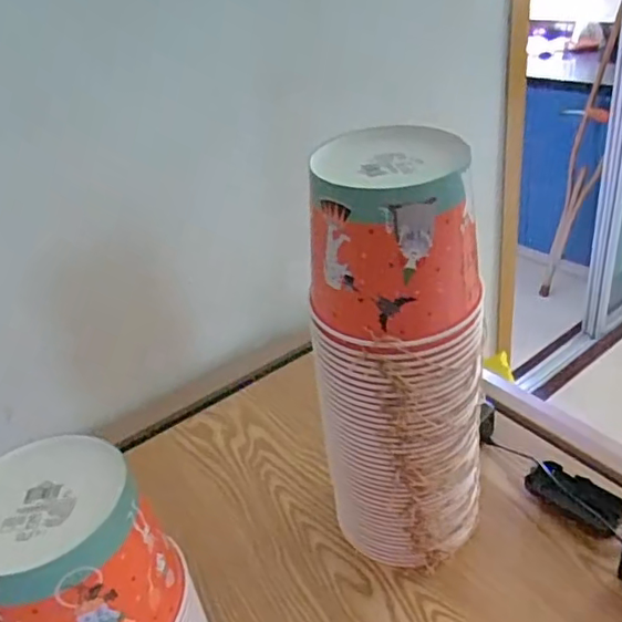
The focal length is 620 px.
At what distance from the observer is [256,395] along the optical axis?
0.929 meters

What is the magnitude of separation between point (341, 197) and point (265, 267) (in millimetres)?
461

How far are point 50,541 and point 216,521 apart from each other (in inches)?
13.79

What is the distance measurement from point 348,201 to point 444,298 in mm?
114

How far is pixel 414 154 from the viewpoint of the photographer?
51.0 cm

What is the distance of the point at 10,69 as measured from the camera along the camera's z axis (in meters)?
0.658

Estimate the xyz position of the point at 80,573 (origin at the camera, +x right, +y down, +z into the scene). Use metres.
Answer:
(-0.155, 0.177, 0.421)

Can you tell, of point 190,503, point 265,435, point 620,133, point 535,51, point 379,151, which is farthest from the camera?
point 535,51

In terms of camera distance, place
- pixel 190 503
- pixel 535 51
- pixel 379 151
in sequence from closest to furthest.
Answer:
pixel 379 151 → pixel 190 503 → pixel 535 51

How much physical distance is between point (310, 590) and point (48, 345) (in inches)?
18.37

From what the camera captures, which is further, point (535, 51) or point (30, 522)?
point (535, 51)

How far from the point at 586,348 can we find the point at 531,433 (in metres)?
1.454

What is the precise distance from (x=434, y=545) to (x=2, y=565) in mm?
425

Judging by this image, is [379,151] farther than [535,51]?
No

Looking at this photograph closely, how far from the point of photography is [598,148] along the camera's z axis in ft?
7.419

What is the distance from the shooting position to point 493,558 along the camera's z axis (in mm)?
671

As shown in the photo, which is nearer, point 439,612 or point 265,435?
point 439,612

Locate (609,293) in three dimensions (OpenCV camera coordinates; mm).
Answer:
(1067, -61, 2208)

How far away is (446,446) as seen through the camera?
23.00 inches

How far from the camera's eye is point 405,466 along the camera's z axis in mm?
584

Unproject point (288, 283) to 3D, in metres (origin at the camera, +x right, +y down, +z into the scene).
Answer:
(-0.034, -0.041, 0.941)

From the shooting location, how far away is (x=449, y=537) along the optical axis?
0.663 m

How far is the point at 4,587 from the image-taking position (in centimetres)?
40.7
